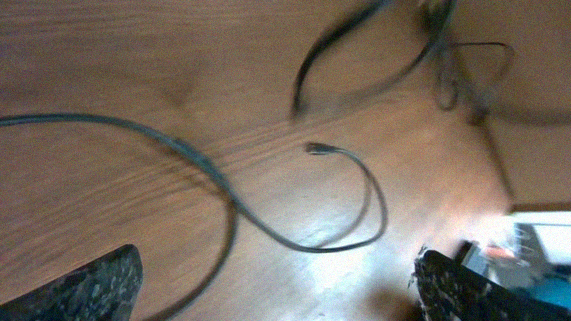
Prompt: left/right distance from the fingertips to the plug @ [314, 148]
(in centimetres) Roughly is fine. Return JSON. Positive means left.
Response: {"left_cm": -4}

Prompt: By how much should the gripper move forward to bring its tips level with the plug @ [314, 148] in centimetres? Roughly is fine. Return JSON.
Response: {"value_cm": 29}

